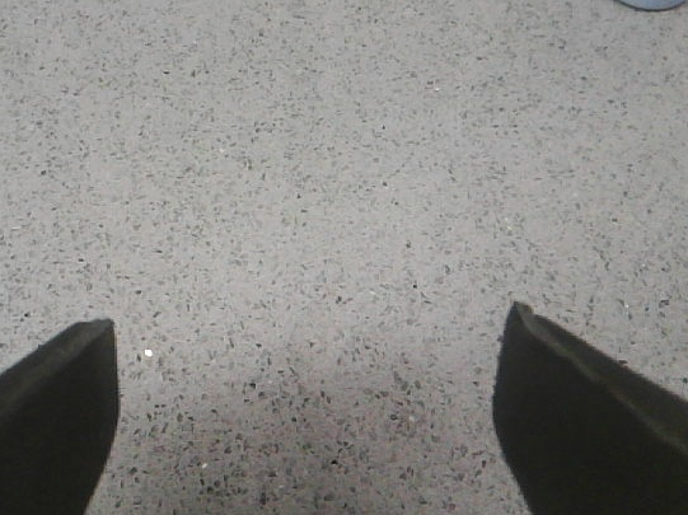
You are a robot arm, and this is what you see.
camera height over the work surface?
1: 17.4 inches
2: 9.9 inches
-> 2
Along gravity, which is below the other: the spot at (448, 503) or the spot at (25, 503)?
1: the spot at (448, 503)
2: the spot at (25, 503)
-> 1
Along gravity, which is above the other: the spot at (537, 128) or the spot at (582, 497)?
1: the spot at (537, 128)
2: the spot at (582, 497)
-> 2
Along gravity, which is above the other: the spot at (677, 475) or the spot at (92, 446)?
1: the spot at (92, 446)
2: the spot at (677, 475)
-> 2
